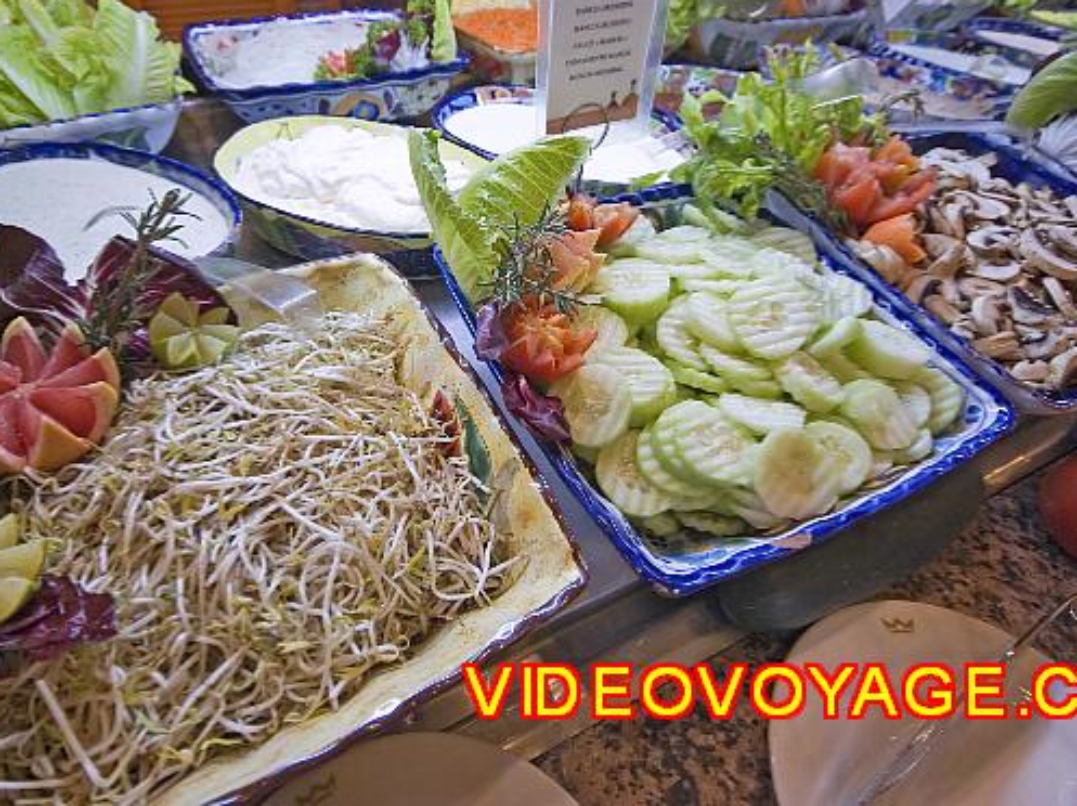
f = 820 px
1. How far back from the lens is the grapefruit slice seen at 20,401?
approx. 44.3 cm
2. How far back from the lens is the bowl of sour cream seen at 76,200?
approx. 68.9 cm
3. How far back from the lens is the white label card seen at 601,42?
approx. 68.2 cm
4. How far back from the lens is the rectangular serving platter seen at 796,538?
approx. 47.7 cm
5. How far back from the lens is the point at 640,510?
approx. 49.6 cm
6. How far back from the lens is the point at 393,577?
approx. 44.7 cm
